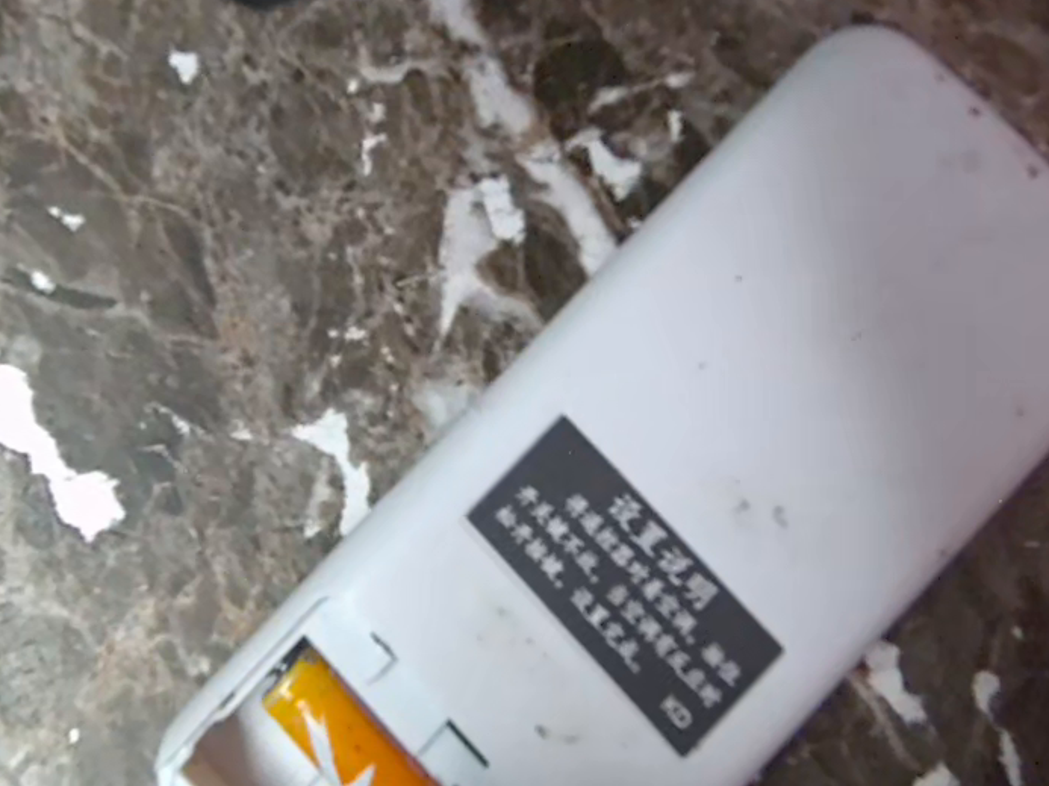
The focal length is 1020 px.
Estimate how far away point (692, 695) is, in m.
0.122
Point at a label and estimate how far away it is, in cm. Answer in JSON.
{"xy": [653, 614], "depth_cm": 12.3}
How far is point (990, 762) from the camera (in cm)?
13.7
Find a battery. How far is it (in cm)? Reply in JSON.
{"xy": [380, 779], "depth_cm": 12.4}
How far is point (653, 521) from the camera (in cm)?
12.4
